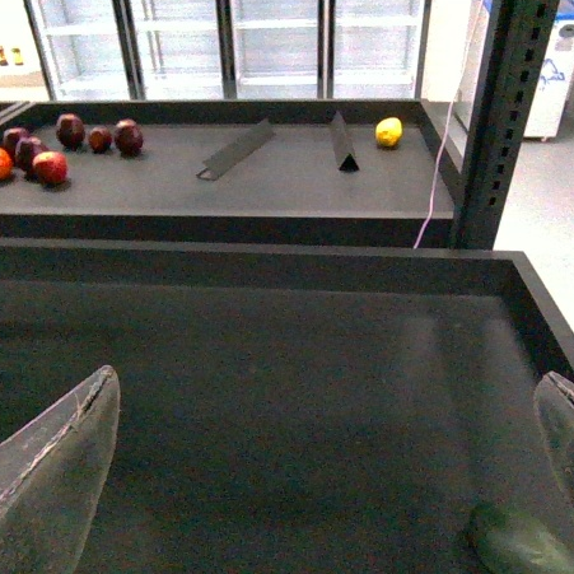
The green fruit sideways from the fingers: how far, in millimeters? Format: JSON Count left as positive.
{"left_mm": -183}
Is the gripper going to be short of the green fruit even after moving 140 mm in the direction it points? Format: JSON
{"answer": true}
Before grasping, in my camera's picture, do I need to go up or down to point straight at the green fruit? Format: JSON
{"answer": "down"}
